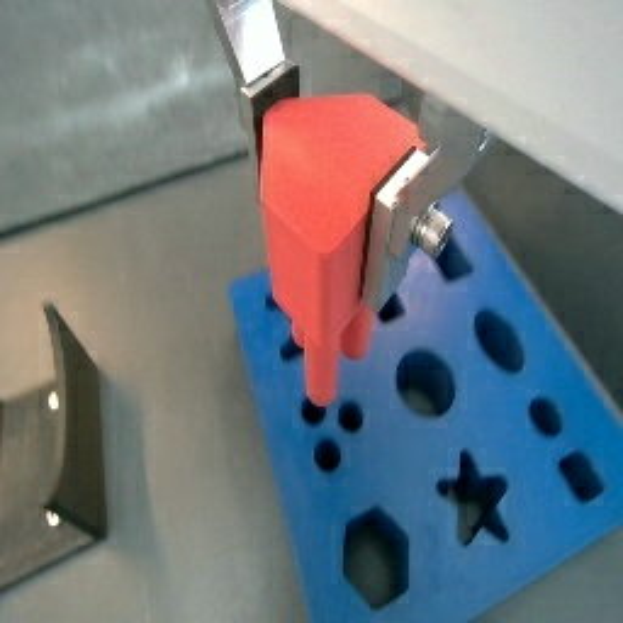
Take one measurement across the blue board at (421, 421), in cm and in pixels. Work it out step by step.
Actual span ~ 22.7 cm
Edge pixels: (277, 481), (577, 358)
Span in the image = sqrt((577 - 277)**2 + (481 - 358)**2) = 324 px
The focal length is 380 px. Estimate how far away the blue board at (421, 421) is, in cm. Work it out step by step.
Distance from the camera = focal length * actual span / span in the image = 380 * 22.7 / 324 = 26.6 cm
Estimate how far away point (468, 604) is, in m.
0.211
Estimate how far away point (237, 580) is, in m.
0.265
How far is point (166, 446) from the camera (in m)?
0.310
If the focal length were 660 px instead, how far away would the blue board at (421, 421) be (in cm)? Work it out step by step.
Distance from the camera = focal length * actual span / span in the image = 660 * 22.7 / 324 = 46.2 cm
